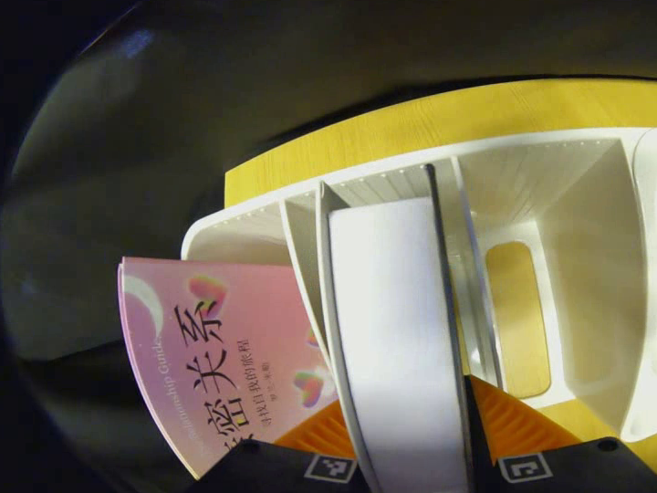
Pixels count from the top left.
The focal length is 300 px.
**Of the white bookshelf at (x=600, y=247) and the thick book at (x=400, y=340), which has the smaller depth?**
The thick book.

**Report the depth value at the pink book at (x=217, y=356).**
5.4 inches.

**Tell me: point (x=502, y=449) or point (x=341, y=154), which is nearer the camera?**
Point (x=502, y=449).

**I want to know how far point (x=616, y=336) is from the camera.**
4.1 inches.

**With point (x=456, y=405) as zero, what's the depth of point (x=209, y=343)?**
2.7 inches.

